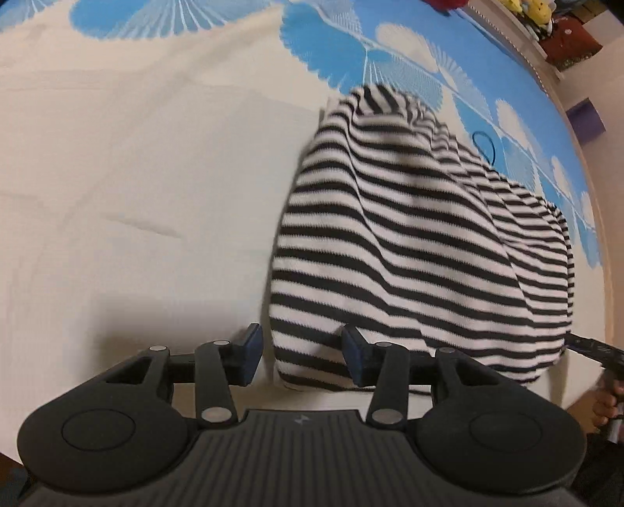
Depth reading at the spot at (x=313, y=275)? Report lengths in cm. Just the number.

16.2

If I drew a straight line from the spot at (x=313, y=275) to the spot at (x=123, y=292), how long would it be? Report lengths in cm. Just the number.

12.1

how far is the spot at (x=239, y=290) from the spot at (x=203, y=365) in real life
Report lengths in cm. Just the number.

10.5

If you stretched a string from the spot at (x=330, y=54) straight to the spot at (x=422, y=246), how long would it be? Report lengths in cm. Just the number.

25.0

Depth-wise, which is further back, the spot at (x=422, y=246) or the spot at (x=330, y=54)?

spot at (x=330, y=54)

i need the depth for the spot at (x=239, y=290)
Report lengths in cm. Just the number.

18.6

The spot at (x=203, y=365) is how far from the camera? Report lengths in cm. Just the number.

8.3

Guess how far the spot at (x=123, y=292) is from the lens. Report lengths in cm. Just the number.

15.7

